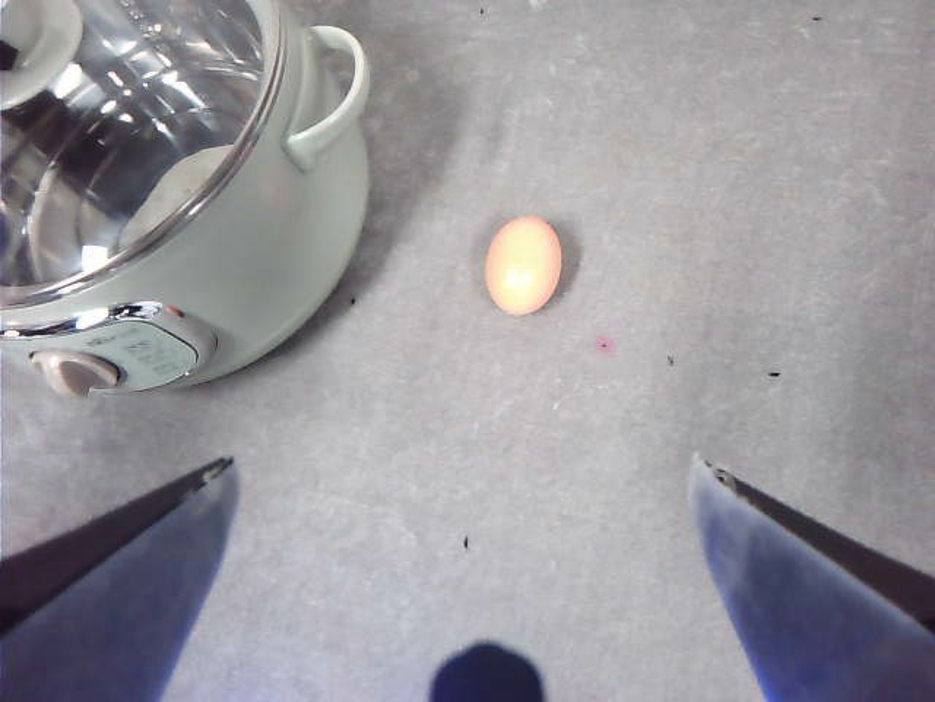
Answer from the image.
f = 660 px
> Q: in the gripper's frame, how should the end effector translate to align with the pot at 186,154 in cm? Answer in a sentence.
Move the gripper 19.7 cm left and 3.3 cm up.
> is the gripper right of the knob at 69,372
Yes
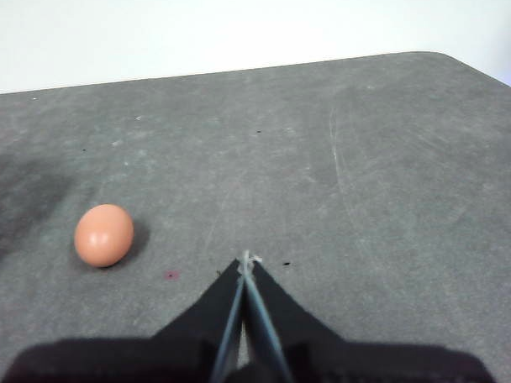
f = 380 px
> is the gripper right of the egg
Yes
